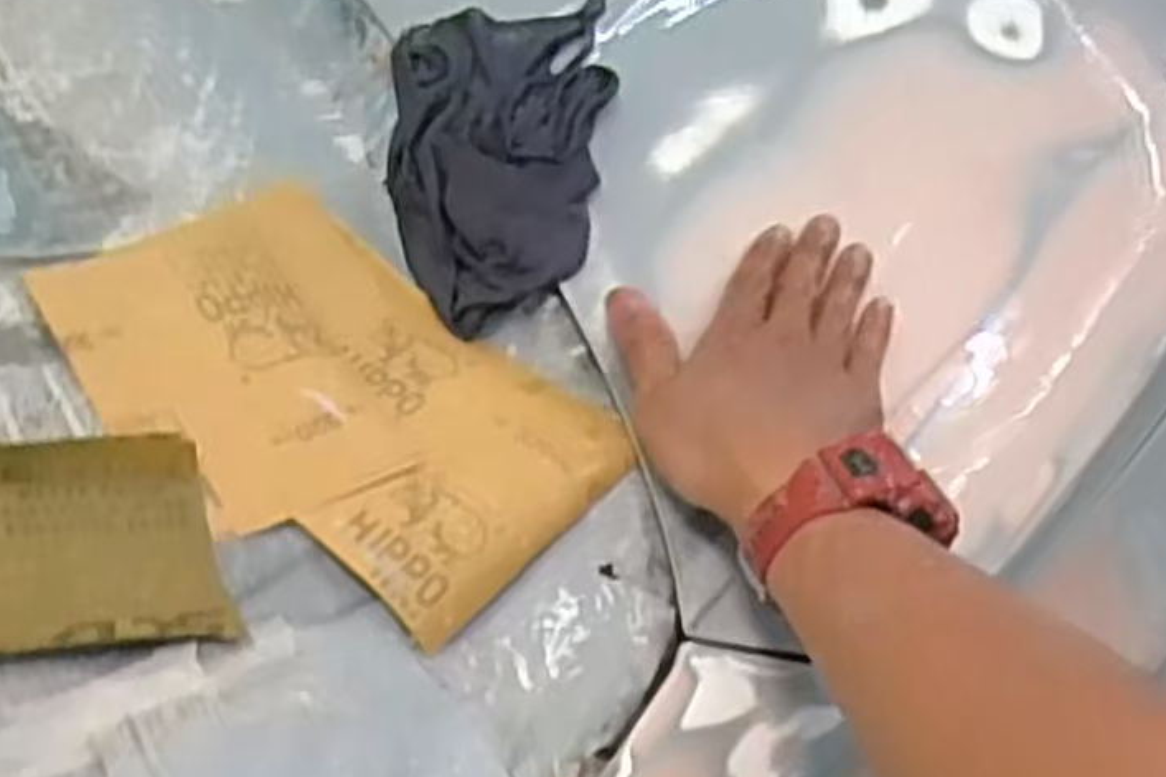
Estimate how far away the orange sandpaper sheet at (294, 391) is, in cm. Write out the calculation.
Edges: (34, 271), (492, 601)
Actual size ≈ 24.4 cm
Size in pixels = √((492 - 34)² + (601 - 271)²) = 565 px
Focal length ≈ 1260 px
Depth = focal length · actual size / size in pixels = 1260 · 24.4 / 565 = 54.4 cm
